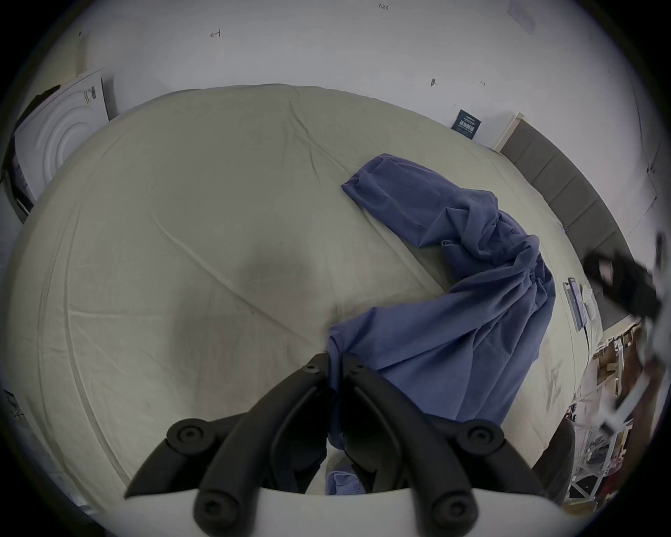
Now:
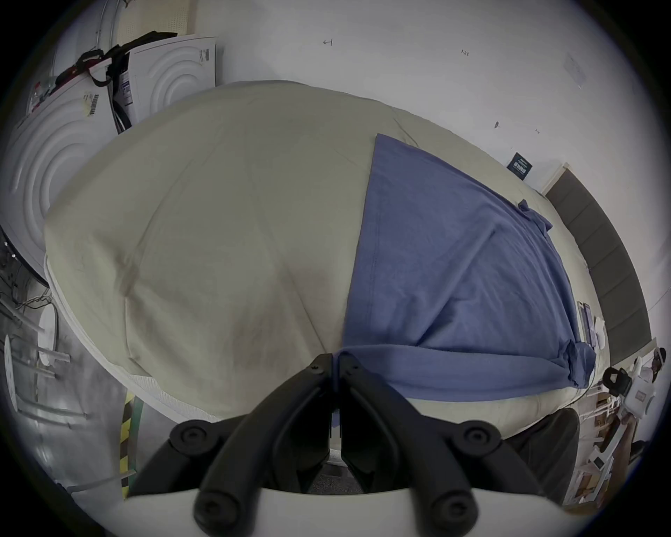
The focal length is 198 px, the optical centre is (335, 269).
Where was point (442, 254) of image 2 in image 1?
hidden
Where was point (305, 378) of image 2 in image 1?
on the gripper
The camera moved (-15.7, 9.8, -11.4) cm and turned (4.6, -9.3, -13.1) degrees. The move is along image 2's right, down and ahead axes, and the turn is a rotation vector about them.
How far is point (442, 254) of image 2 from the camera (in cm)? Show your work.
In image 1: hidden, so can't triangulate
Depth ≈ 21.2 cm
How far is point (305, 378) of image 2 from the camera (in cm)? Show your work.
In image 1: it moves with the camera, so can't triangulate
Depth ≈ 7.9 cm
